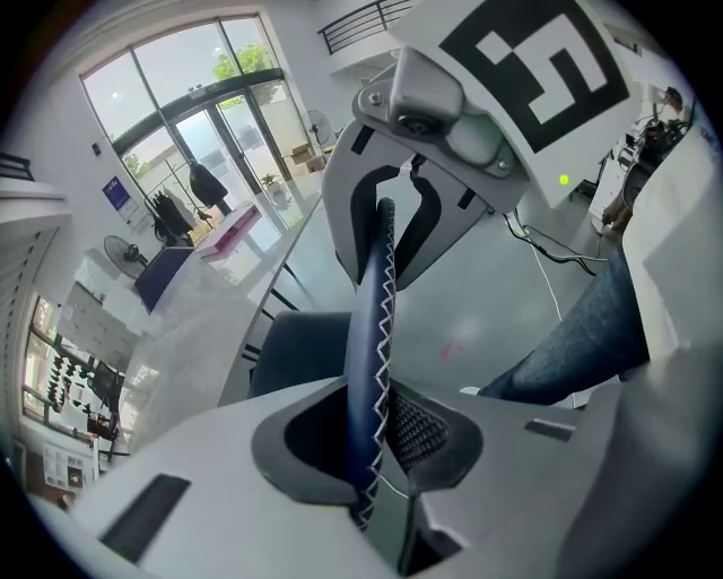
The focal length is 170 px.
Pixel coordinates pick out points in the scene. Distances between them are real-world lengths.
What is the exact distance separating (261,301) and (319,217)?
6.874ft

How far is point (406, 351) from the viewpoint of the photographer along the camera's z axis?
0.896 metres

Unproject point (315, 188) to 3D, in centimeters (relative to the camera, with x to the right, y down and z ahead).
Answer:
(-17.0, -39.2, 56.8)

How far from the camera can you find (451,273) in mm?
1111

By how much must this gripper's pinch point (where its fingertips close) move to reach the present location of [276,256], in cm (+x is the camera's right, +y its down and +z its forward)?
(-18.6, -13.2, 22.3)

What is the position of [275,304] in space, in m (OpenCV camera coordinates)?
(-0.701, 0.092, 1.304)

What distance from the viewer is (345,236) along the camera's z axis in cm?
12.1

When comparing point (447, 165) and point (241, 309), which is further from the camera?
point (241, 309)

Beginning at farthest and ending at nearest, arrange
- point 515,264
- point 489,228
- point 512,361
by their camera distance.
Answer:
point 489,228, point 515,264, point 512,361

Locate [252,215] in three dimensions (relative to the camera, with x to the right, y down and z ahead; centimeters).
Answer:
(-41.8, -30.1, 56.1)

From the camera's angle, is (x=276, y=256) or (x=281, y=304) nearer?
(x=276, y=256)

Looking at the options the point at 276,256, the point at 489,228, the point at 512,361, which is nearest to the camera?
the point at 276,256

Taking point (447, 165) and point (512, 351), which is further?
point (512, 351)

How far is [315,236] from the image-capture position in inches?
70.52

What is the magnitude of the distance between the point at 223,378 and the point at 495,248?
1.631 meters

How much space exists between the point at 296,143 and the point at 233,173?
166.1cm

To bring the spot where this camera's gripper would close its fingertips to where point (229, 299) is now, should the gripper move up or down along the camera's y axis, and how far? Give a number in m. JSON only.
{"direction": "up", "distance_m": 0.042}

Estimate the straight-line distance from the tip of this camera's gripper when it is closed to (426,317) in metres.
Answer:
0.947

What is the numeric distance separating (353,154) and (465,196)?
82mm

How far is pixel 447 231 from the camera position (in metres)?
0.109

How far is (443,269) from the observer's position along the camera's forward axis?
1.144 metres

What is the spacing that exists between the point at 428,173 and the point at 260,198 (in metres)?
0.896

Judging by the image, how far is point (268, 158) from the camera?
286.4cm

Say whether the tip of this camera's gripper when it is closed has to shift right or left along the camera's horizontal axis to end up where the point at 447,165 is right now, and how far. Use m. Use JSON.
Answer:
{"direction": "right", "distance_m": 0.049}

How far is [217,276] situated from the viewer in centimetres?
36.0

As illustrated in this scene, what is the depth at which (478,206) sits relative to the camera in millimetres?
100

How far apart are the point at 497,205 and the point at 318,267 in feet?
4.797
